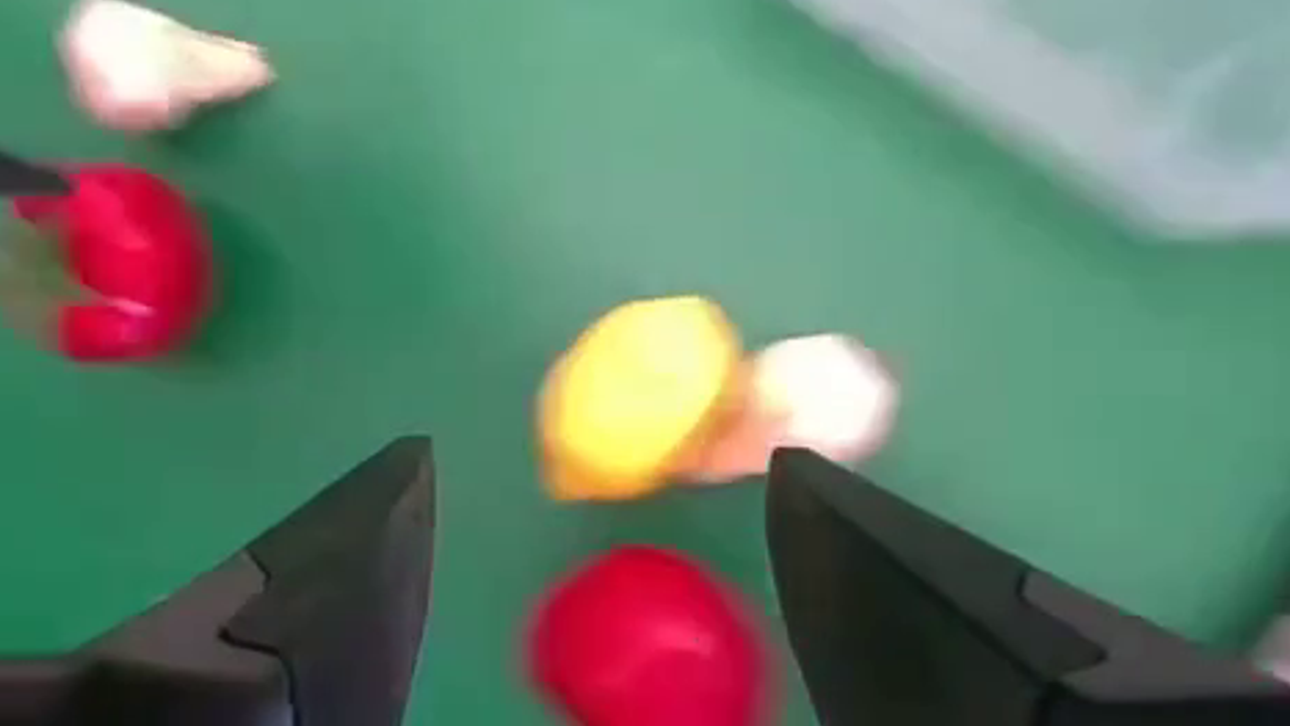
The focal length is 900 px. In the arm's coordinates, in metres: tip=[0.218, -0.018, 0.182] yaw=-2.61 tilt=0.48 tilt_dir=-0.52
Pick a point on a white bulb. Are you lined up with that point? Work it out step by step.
White bulb: at (824, 398)
Going straight down, the gripper lands at: (692, 416)
Offset right in the picture ≈ 0.035 m
Offset up in the picture ≈ 0.005 m
Picture right, in the arm's axes = (cos(yaw), sin(yaw)) = (cos(-2.61), sin(-2.61)) = (-0.862, -0.507)
Picture up, in the arm's axes = (-sin(yaw), cos(yaw)) = (0.507, -0.862)
Move = offset right · picture right + offset up · picture up = 0.035 · (-0.862, -0.507) + 0.005 · (0.507, -0.862) = (-0.028, -0.022) m
Target = tip + move = (0.218, -0.018) + (-0.028, -0.022) = (0.190, -0.040) m
Distance to move = √((-0.028)² + (-0.022)²) = 0.036 m
Lined up (within 0.02 m)? 0.036 ≥ 0.02, so no
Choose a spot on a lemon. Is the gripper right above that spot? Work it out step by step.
Lemon: at (639, 390)
Going straight down, the gripper lands at: (692, 416)
Offset right in the picture ≈ -0.014 m
Offset up in the picture ≈ 0.007 m
Picture right, in the arm's axes = (cos(yaw), sin(yaw)) = (cos(-2.61), sin(-2.61)) = (-0.862, -0.507)
Picture up, in the arm's axes = (-sin(yaw), cos(yaw)) = (0.507, -0.862)
Move = offset right · picture right + offset up · picture up = -0.014 · (-0.862, -0.507) + 0.007 · (0.507, -0.862) = (0.016, 0.001) m
Target = tip + move = (0.218, -0.018) + (0.016, 0.001) = (0.234, -0.017) m
Distance to move = √(0.016² + 0.001²) = 0.016 m
Lined up (within 0.02 m)? 0.016 < 0.02, so yes
